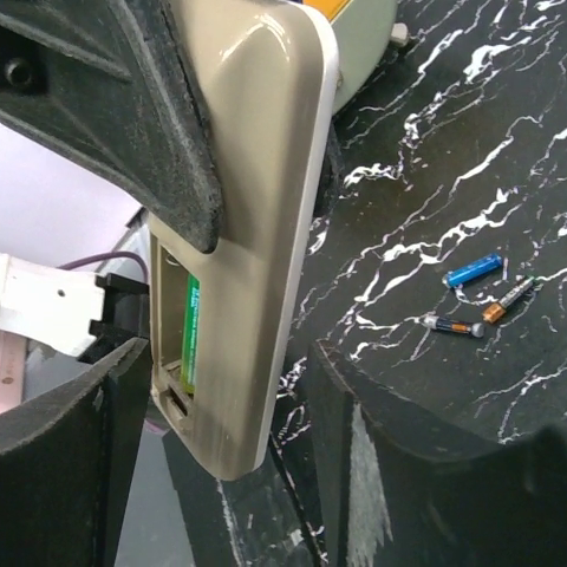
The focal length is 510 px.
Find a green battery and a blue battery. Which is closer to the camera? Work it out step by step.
Green battery: at (194, 282), depth ≈ 12.7 cm
Blue battery: at (455, 278), depth ≈ 38.7 cm
Compare the depths: 12.7 < 38.7
Closer to the camera: green battery
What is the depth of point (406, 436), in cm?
7.5
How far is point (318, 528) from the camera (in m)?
0.40
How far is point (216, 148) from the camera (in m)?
0.10
